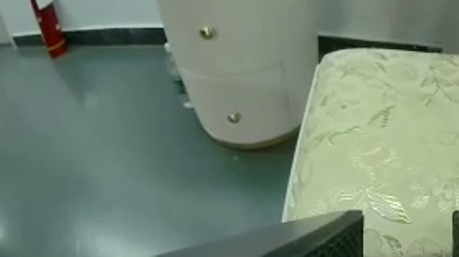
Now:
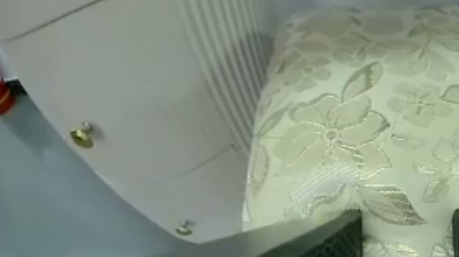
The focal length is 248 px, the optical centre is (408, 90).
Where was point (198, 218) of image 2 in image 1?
[245, 111]
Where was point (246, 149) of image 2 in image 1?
[288, 69]
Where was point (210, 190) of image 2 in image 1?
[260, 90]
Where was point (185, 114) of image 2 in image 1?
[265, 34]
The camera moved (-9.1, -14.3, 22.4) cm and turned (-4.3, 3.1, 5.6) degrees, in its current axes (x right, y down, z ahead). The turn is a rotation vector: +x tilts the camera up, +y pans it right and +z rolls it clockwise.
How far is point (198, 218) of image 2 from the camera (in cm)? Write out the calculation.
Match in image 1: (245, 111)
Lens distortion: too large to triangulate
Depth ~ 28.5 cm
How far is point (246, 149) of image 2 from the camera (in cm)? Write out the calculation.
Match in image 1: (288, 69)
Lens distortion: too large to triangulate
Depth ~ 30.6 cm
